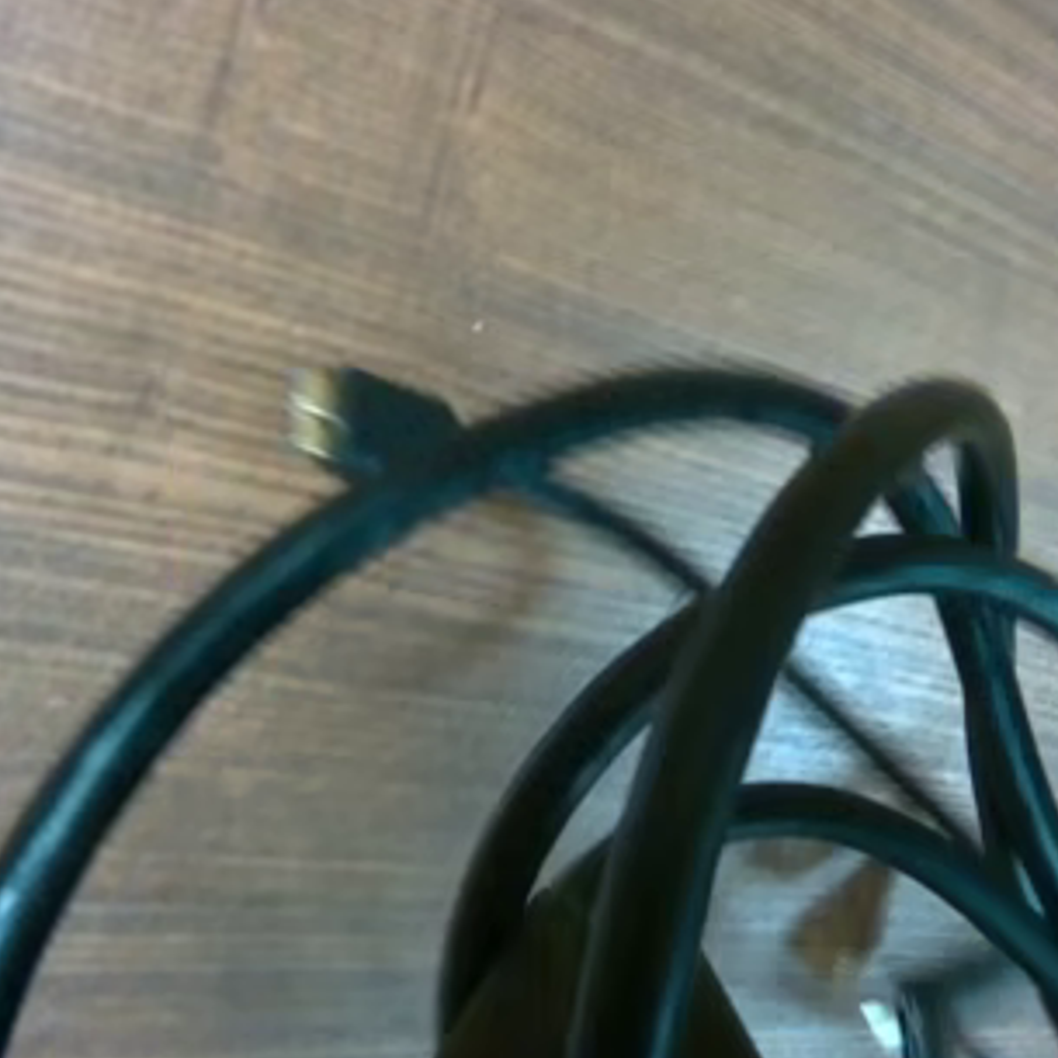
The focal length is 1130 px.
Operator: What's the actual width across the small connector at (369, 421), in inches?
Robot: 0.6
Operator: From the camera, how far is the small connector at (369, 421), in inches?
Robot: 7.3
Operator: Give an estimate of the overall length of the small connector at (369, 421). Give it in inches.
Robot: 1.1
